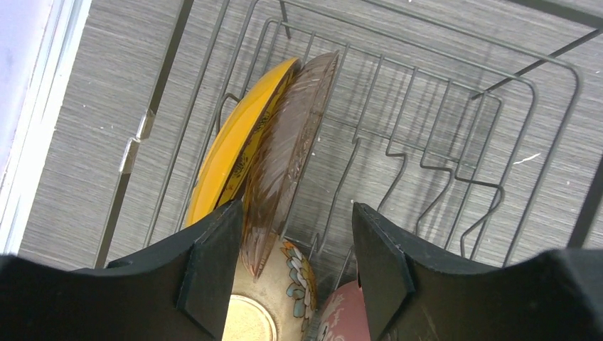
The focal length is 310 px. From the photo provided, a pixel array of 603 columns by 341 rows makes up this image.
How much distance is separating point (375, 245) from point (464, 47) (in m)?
0.249

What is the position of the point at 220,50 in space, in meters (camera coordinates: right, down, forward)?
(-0.074, -0.112, 0.282)

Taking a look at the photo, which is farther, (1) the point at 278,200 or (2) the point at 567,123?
(2) the point at 567,123

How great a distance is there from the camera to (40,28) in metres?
0.327

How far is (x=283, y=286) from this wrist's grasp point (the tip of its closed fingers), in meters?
0.089

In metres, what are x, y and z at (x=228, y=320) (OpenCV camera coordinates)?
(-0.049, 0.099, 0.204)

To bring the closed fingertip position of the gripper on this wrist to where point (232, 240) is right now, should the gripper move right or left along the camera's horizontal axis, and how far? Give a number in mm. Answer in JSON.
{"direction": "left", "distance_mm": 25}

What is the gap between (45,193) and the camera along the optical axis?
11.66 inches

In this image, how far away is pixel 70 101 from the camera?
29.1 cm

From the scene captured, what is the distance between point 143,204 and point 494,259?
1.085 ft

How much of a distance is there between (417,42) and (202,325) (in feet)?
0.900

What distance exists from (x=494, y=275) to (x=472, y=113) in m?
0.272

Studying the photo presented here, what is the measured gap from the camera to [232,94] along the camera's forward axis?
11.10 inches

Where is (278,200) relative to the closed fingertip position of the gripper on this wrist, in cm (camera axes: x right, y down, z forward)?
(-0.8, -0.4, 0.0)

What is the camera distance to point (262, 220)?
15.3cm

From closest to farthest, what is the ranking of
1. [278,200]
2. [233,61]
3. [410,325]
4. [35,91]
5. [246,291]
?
1. [410,325]
2. [278,200]
3. [246,291]
4. [233,61]
5. [35,91]

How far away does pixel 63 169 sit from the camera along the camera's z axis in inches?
11.58

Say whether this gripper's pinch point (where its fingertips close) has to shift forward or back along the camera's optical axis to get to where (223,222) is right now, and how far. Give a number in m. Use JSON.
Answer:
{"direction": "back", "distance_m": 0.035}

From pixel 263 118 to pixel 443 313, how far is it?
108 millimetres

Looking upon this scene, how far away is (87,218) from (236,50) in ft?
0.711

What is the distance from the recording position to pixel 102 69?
0.946 ft

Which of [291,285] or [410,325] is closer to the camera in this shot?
[410,325]

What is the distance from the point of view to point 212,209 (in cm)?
13.7

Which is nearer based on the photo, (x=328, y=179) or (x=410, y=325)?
(x=410, y=325)

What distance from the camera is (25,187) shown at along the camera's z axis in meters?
0.308

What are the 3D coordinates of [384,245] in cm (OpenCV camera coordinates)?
(2.4, 2.2, 9.0)

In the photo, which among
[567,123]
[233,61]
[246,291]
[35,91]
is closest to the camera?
[246,291]
